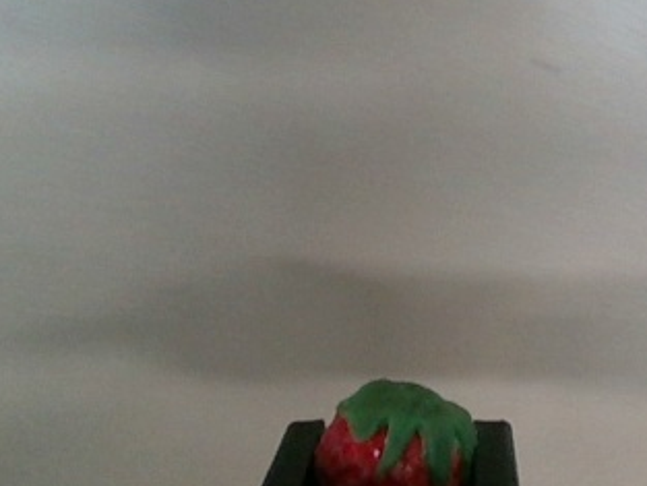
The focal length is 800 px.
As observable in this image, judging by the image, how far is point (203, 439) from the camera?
251 mm

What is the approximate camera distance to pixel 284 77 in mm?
206

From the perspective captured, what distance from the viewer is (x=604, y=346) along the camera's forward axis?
8.30 inches

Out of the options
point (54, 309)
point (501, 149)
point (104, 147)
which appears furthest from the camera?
point (54, 309)

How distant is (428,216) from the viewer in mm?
210

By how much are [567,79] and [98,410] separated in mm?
168

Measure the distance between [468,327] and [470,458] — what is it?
7.9 centimetres

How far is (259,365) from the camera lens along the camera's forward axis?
238 mm

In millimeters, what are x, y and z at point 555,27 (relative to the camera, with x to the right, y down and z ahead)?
(56, -52, 185)

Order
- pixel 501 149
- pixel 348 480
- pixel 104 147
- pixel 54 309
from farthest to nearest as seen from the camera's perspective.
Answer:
pixel 54 309 → pixel 104 147 → pixel 501 149 → pixel 348 480

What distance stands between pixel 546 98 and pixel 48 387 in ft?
0.555

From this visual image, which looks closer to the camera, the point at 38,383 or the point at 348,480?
the point at 348,480

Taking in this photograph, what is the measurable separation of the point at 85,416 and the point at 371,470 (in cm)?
14.4

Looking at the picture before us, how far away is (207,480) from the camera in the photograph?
256 millimetres

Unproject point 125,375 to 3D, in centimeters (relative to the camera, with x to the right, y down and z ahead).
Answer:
(-5.6, 3.8, 24.9)

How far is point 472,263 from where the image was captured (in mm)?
212

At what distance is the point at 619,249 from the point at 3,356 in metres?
0.181

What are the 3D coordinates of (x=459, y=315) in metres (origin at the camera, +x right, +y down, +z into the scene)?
(0.038, 0.020, 0.218)

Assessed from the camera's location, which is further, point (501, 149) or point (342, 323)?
point (342, 323)

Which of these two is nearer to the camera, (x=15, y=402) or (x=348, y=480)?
(x=348, y=480)

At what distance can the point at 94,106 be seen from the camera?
0.726 ft

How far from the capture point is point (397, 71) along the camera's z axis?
0.651 ft

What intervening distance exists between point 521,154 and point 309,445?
9.1 cm
